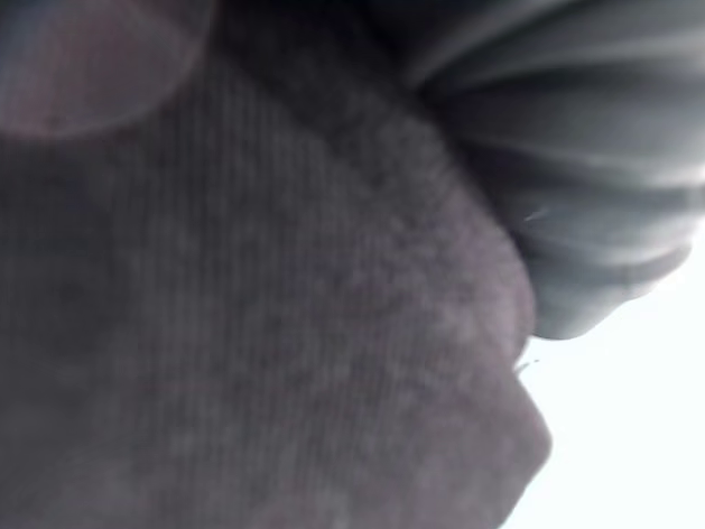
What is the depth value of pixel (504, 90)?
~63 mm
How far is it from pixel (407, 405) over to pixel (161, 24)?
~75 mm
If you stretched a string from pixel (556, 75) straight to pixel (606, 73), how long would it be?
~8 mm
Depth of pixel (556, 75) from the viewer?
~60 mm
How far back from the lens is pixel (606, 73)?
~58 mm
